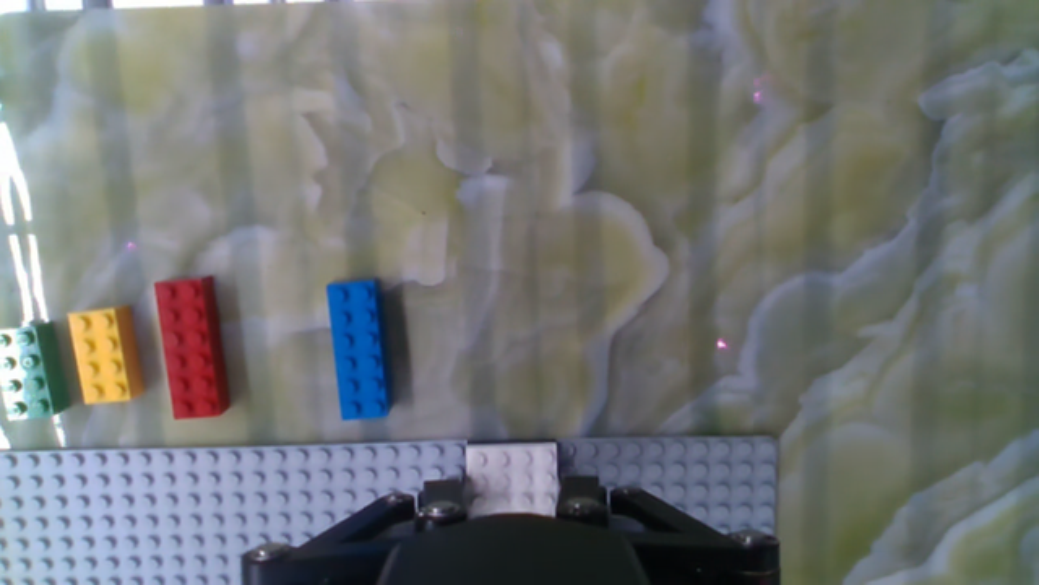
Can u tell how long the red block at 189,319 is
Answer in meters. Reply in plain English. The physical length of the red block at 189,319 comes to roughly 0.047 m.
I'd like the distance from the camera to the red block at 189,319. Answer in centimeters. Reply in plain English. The red block at 189,319 has a depth from the camera of 24.8 cm.
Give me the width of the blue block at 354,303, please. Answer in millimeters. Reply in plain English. The physical width of the blue block at 354,303 comes out to 17 mm.
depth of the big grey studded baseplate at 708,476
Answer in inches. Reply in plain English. Along the camera's viewing axis, the big grey studded baseplate at 708,476 is 10.5 in out.
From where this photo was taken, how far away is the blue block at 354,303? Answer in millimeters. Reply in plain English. In this image, the depth of the blue block at 354,303 is roughly 249 mm.
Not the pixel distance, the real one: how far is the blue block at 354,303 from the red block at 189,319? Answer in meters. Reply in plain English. The direct distance between the blue block at 354,303 and the red block at 189,319 works out to 0.055 m.
